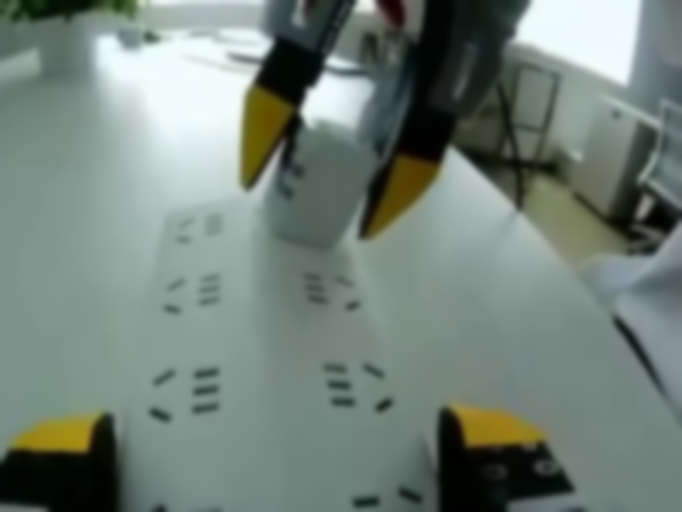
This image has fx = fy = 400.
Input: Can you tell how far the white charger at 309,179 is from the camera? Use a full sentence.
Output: The camera sees the white charger at 309,179 at a depth of 163 millimeters.
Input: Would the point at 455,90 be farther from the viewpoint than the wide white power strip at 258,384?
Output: Yes
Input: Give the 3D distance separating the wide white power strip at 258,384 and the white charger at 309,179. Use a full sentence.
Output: The distance of the wide white power strip at 258,384 from the white charger at 309,179 is about 87 millimeters.
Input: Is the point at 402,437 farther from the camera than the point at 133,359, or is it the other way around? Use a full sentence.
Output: Of the pair the point at 402,437 and the point at 133,359, the one farther out is the point at 133,359.
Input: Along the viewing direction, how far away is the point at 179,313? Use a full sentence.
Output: The distance from the camera to the point at 179,313 is 132 millimeters.
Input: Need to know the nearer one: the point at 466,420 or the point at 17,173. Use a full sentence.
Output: Of the two, the point at 466,420 and the point at 17,173, the one nearest the camera is the point at 466,420.
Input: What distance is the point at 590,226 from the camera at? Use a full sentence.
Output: The depth at the point at 590,226 is 2318 millimeters.
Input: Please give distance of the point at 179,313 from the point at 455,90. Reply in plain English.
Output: Straight-line distance, the point at 179,313 to the point at 455,90: 137 millimeters.
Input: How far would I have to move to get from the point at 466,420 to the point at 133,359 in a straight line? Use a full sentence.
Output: A string stretched from the point at 466,420 to the point at 133,359 would measure 128 millimeters.
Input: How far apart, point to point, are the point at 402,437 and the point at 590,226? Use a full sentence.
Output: Between the point at 402,437 and the point at 590,226, the distance is 2782 millimeters.
